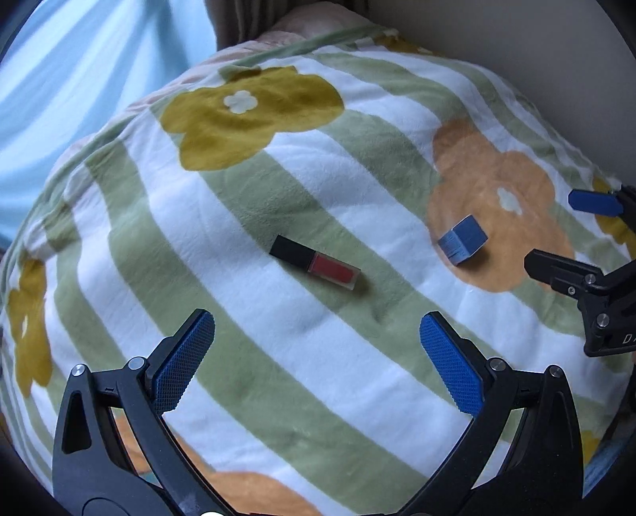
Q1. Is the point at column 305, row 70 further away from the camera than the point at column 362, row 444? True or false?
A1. true

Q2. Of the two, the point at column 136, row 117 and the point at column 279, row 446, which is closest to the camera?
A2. That's the point at column 279, row 446.

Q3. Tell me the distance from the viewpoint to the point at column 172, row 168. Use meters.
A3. Looks like 0.27 metres.

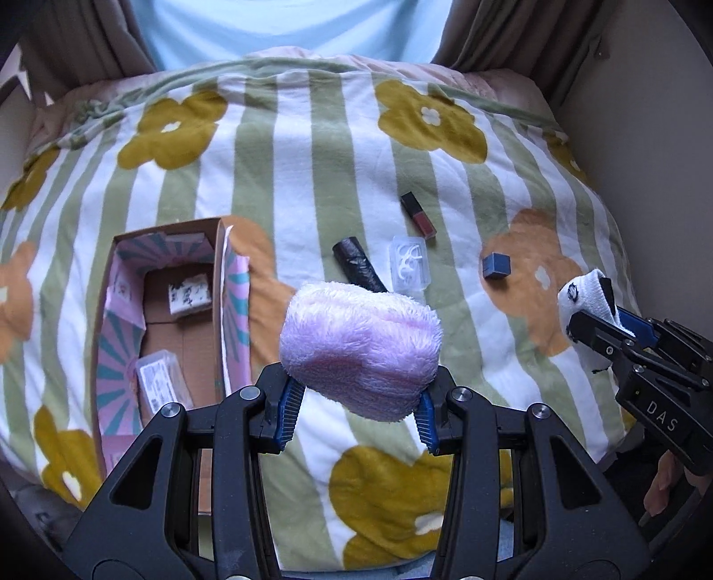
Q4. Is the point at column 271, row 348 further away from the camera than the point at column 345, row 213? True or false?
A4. false

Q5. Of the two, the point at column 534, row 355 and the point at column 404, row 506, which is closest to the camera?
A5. That's the point at column 404, row 506.

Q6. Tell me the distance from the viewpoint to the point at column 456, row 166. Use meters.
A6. Looks like 0.47 metres.

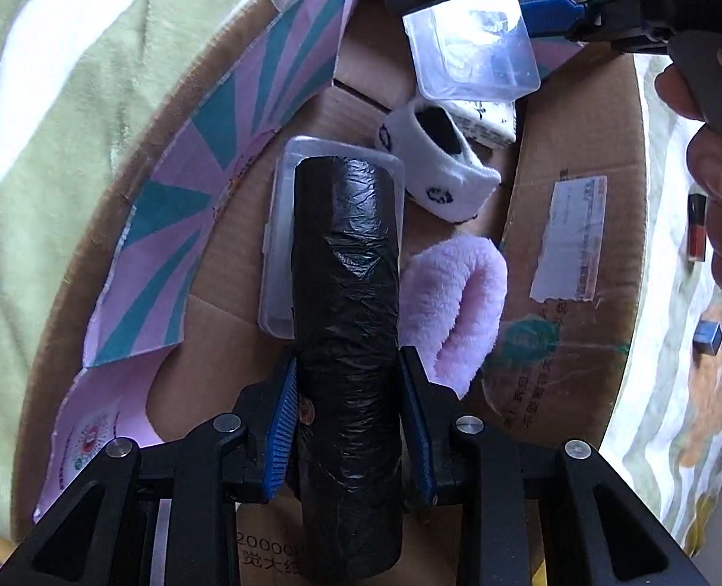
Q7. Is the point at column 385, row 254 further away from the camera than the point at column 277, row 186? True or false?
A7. false

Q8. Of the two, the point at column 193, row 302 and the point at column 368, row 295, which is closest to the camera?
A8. That's the point at column 368, row 295.

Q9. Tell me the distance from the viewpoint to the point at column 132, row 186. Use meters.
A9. Looks like 0.07 metres.

